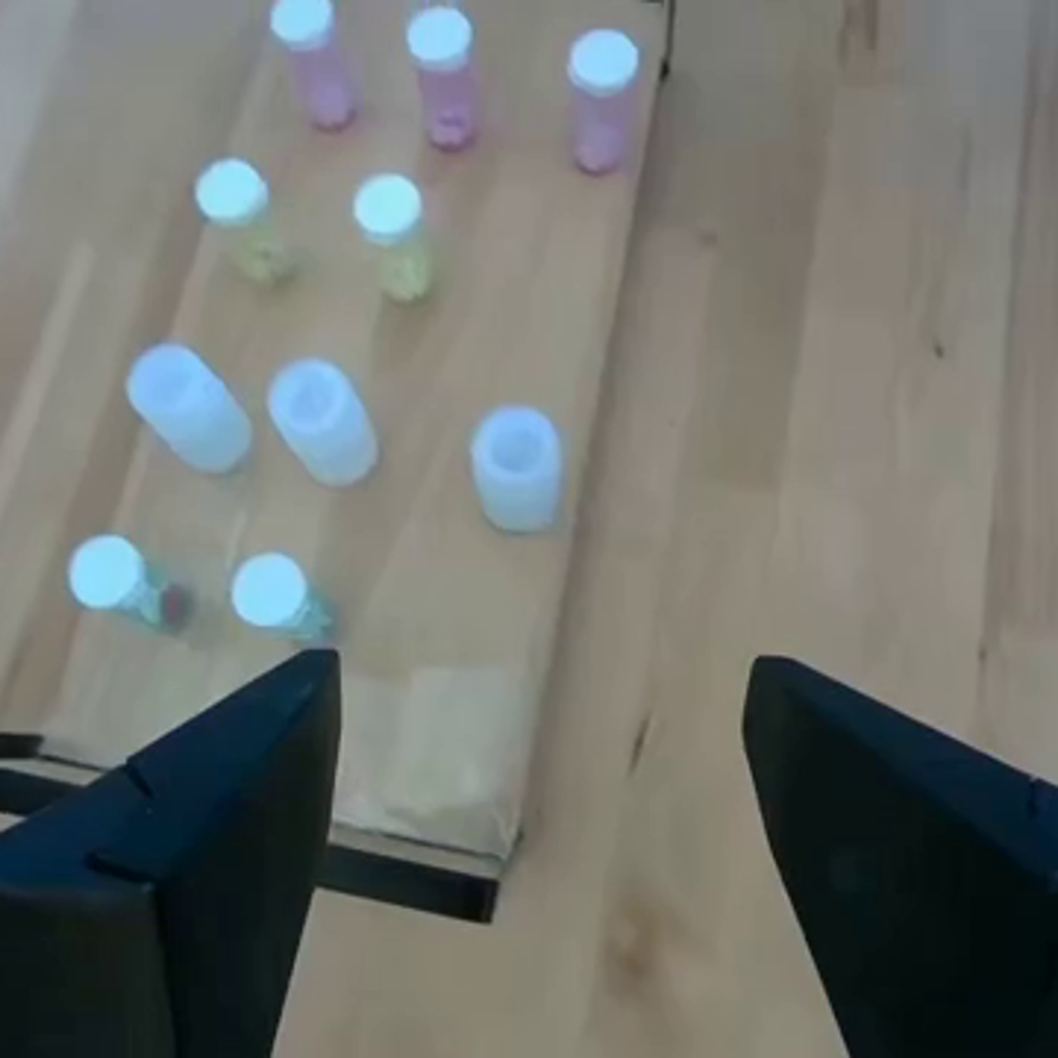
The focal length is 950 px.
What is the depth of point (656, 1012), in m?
0.384
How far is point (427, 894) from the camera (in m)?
0.236
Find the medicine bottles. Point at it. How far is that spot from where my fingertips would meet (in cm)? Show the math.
Where the fingertips would meet: at (550, 703), depth ≈ 11.0 cm
Medicine bottles: at (312, 418), depth ≈ 35.5 cm
Forward = object depth - fingertip depth = 35.5 - 11.0 = 24.5 cm
Right of the fingertips ≈ -6.6 cm
Down from the fingertips ≈ -6.3 cm
Straight-line distance = √(forward² + right² + down²) = √(24.5² + (-6.6)² + (-6.3)²) = 26.1 cm
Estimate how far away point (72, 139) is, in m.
0.521
